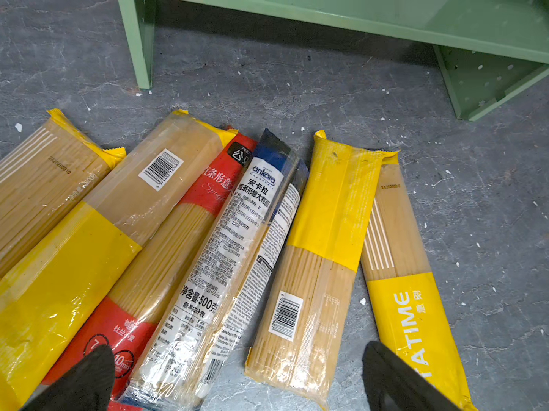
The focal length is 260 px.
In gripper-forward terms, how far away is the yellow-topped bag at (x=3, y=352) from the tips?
6.7 cm
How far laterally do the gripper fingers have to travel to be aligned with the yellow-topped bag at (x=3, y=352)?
17.4 cm left
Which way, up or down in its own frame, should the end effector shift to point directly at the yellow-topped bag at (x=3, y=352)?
down
